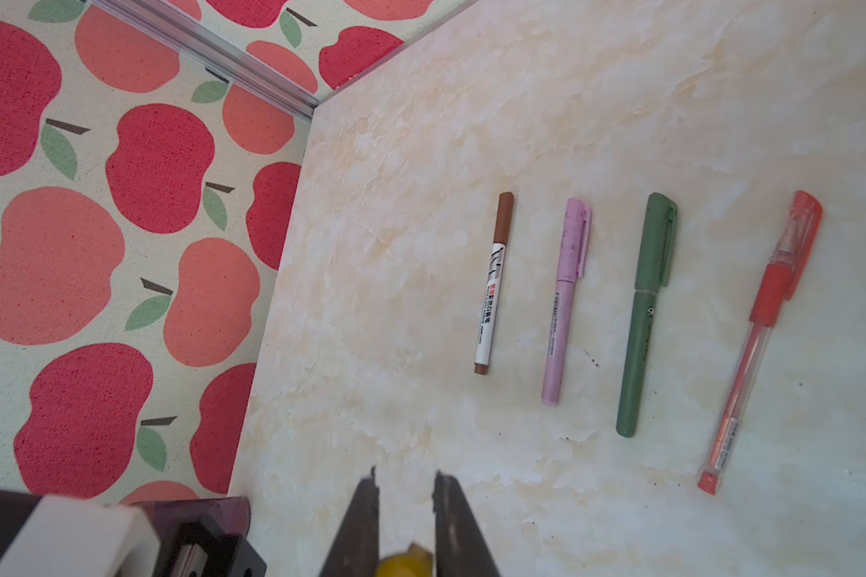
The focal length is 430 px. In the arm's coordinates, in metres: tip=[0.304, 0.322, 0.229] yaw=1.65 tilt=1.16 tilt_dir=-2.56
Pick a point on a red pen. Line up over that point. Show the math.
Red pen: pixel (791, 252)
Spot straight below the gripper: (700, 490)
Gap right in the image ≈ 0.072 m
Gap up in the image ≈ 0.100 m
Image right, in the arm's axes = (cos(yaw), sin(yaw)) = (cos(1.65), sin(1.65)) = (-0.079, 0.997)
Image up, in the arm's axes = (-sin(yaw), cos(yaw)) = (-0.997, -0.079)
Move = gap right × image right + gap up × image up = 0.072 × (-0.079, 0.997) + 0.100 × (-0.997, -0.079) = (-0.105, 0.064) m
New position = tip + move = (0.304, 0.322) + (-0.105, 0.064) = (0.199, 0.386) m
Length of the move = √((-0.105)² + 0.064²) = 0.123 m
Lined up to begin with (within 0.02 m)? 0.123 ≥ 0.02, so no
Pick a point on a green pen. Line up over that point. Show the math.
Green pen: pixel (660, 207)
Spot straight below the gripper: (700, 490)
Gap right in the image ≈ 0.024 m, after correcting for the viewing angle (in raw pixels, the point is left of the landing spot)
Gap up in the image ≈ 0.146 m
Image right, in the arm's axes = (cos(yaw), sin(yaw)) = (cos(1.65), sin(1.65)) = (-0.079, 0.997)
Image up, in the arm's axes = (-sin(yaw), cos(yaw)) = (-0.997, -0.079)
Move = gap right × image right + gap up × image up = 0.024 × (-0.079, 0.997) + 0.146 × (-0.997, -0.079) = (-0.147, 0.012) m
New position = tip + move = (0.304, 0.322) + (-0.147, 0.012) = (0.157, 0.334) m
Length of the move = √((-0.147)² + 0.012²) = 0.147 m
Lined up to begin with (within 0.02 m)? 0.147 ≥ 0.02, so no
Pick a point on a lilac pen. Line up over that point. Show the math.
Lilac pen: pixel (575, 233)
Spot straight below the gripper: (700, 490)
Gap right in the image ≈ -0.031 m
Gap up in the image ≈ 0.152 m
Image right, in the arm's axes = (cos(yaw), sin(yaw)) = (cos(1.65), sin(1.65)) = (-0.079, 0.997)
Image up, in the arm's axes = (-sin(yaw), cos(yaw)) = (-0.997, -0.079)
Move = gap right × image right + gap up × image up = -0.031 × (-0.079, 0.997) + 0.152 × (-0.997, -0.079) = (-0.149, -0.043) m
New position = tip + move = (0.304, 0.322) + (-0.149, -0.043) = (0.155, 0.279) m
Length of the move = √((-0.149)² + (-0.043)²) = 0.155 m
Lined up to begin with (within 0.02 m)? 0.155 ≥ 0.02, so no
